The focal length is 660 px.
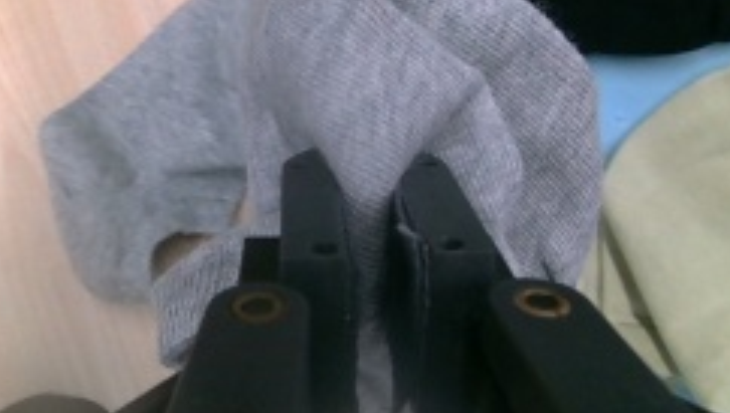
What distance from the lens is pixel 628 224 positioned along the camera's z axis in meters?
0.252

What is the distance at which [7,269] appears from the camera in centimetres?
25.4

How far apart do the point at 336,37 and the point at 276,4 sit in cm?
1.6

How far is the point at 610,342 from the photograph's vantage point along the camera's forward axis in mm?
68

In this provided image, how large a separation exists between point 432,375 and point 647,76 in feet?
0.727

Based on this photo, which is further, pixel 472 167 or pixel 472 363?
pixel 472 167

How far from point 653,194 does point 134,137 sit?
0.199 meters

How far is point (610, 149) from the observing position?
265 millimetres

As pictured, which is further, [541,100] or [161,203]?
[161,203]

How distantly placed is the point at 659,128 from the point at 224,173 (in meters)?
0.169

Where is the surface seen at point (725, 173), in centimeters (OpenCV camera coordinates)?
(13.7, -1.3, 26.5)

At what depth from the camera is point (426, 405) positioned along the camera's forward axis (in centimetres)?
8.4

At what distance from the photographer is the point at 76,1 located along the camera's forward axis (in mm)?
254

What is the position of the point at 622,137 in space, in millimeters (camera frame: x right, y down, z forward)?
(100, -28, 265)

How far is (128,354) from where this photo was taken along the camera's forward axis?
25.8cm

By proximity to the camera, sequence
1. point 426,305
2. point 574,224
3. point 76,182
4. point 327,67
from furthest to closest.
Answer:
point 76,182 → point 574,224 → point 327,67 → point 426,305

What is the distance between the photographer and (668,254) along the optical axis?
25.3 centimetres

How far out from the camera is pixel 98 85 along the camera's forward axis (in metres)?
0.252

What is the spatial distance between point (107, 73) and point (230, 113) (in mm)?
57

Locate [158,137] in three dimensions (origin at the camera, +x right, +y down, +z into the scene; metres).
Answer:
(-0.080, -0.027, 0.247)

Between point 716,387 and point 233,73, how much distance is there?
20.4cm

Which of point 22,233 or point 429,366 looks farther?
point 22,233

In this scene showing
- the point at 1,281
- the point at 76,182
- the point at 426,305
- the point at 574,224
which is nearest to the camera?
the point at 426,305
